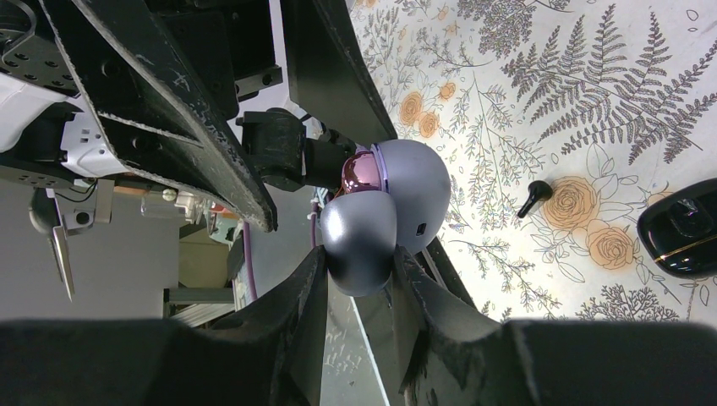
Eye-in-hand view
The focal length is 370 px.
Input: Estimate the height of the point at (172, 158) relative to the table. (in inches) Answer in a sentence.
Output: The point at (172, 158) is 9.8 inches above the table.
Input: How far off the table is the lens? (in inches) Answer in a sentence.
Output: The lens's height over the table is 10.4 inches.
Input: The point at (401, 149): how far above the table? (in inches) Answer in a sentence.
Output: Measured up from the table, the point at (401, 149) is at 7.2 inches.
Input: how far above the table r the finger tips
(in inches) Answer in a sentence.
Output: The tool tip's height over the table is 7.1 inches.
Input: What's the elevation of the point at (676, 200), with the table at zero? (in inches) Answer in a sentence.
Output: Measured up from the table, the point at (676, 200) is at 0.8 inches.
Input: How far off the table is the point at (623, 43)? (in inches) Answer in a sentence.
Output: The point at (623, 43) is 0.0 inches above the table.
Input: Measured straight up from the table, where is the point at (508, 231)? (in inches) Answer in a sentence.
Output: Measured up from the table, the point at (508, 231) is at 0.0 inches.
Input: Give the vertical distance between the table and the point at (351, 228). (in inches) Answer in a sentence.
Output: Measured up from the table, the point at (351, 228) is at 7.9 inches.
